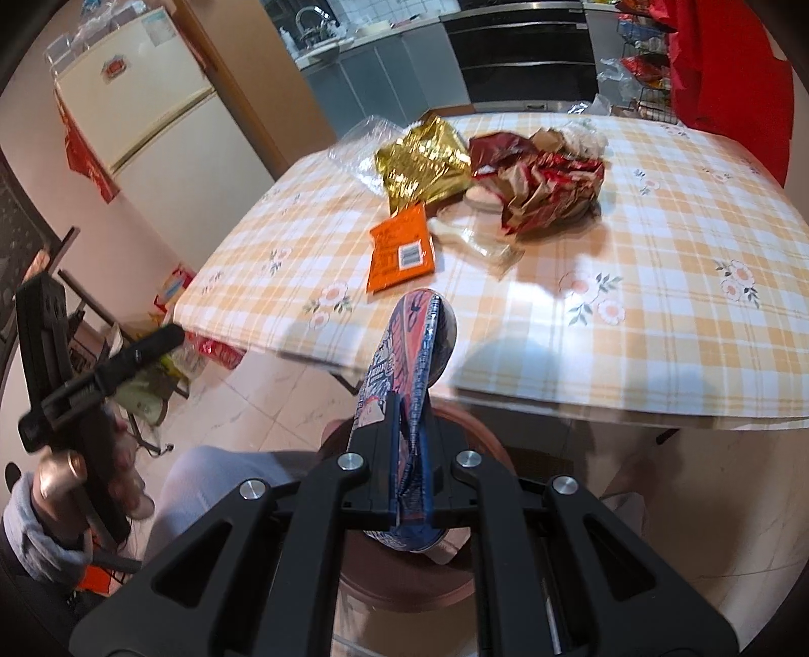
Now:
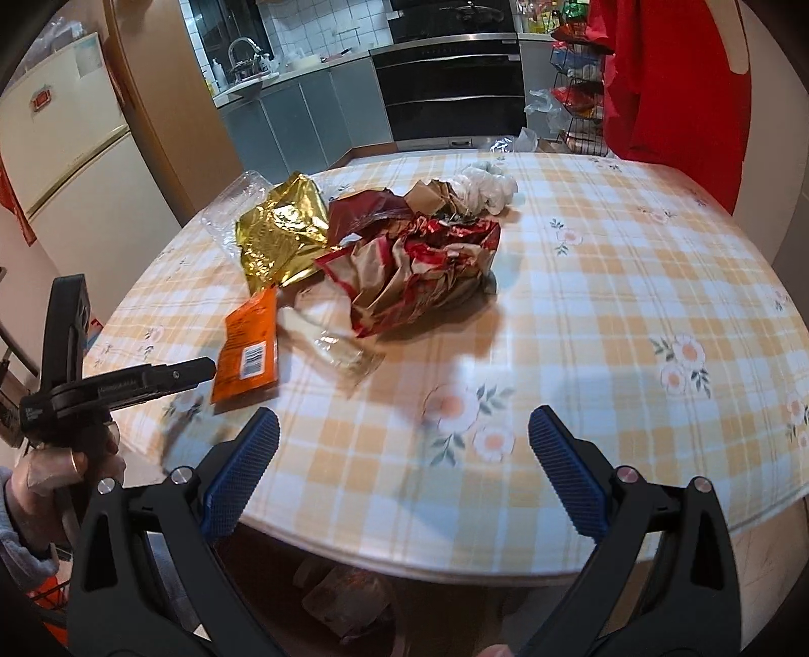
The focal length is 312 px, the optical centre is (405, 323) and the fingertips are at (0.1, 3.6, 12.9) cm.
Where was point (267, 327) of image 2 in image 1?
[419, 231]
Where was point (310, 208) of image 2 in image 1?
[449, 144]
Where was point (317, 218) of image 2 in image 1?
[458, 151]
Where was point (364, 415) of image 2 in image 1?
[514, 291]
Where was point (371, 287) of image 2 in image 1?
[521, 194]
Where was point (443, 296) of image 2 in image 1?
[569, 208]
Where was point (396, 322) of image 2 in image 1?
[539, 221]
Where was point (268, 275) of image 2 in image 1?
[413, 195]
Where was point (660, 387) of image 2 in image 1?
[722, 293]
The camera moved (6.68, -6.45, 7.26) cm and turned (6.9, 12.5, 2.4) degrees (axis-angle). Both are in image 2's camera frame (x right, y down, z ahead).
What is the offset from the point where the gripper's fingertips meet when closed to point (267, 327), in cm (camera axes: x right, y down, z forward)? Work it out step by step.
Match in image 1: (419, 231)
Lens distortion: too large to triangulate
Depth ≈ 27.6 cm
Right of the camera ≈ -13.1 cm
Down from the camera ≈ 0.3 cm
From the fingertips = (right, down, depth) - fingertips = (-13.1, 0.3, 27.6) - (0.1, 3.6, 12.9) = (-13.2, -3.3, 14.7) cm
Between the fingers? no
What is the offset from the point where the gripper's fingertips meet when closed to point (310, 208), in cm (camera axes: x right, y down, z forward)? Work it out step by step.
Match in image 1: (449, 144)
Lens distortion: too large to triangulate
Depth ≈ 29.2 cm
Right of the camera ≈ -9.7 cm
Down from the camera ≈ -11.7 cm
From the fingertips = (right, down, depth) - fingertips = (-9.7, -11.7, 29.2) - (0.1, 3.6, 12.9) = (-9.8, -15.3, 16.3) cm
Between the fingers? no
